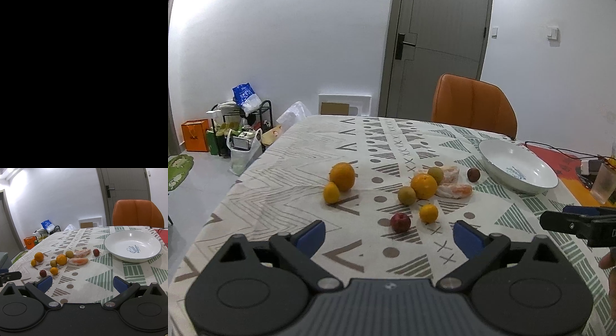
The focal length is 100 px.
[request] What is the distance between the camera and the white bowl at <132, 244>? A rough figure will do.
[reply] 0.3m
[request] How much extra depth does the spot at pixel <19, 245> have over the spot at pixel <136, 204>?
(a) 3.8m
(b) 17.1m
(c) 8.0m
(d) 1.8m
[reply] (d) 1.8m
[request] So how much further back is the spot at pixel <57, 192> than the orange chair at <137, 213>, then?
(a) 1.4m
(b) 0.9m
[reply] (b) 0.9m
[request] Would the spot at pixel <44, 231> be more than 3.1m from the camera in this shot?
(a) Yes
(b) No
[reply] (b) No
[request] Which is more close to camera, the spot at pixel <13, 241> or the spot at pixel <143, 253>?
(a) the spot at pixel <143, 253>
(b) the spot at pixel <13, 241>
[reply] (a) the spot at pixel <143, 253>
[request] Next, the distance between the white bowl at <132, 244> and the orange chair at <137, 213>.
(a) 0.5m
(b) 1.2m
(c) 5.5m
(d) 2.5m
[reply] (a) 0.5m
